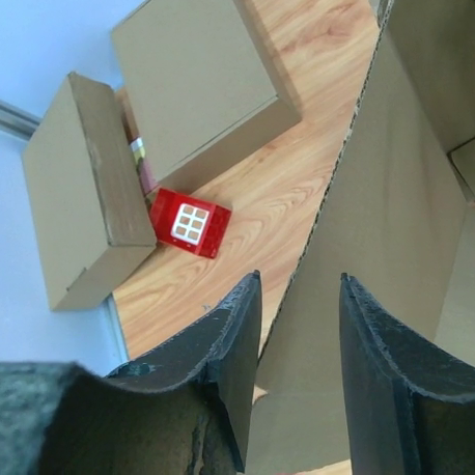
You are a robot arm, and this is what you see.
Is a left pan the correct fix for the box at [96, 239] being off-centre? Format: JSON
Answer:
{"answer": "yes"}
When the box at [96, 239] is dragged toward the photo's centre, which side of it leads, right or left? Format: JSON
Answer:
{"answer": "right"}
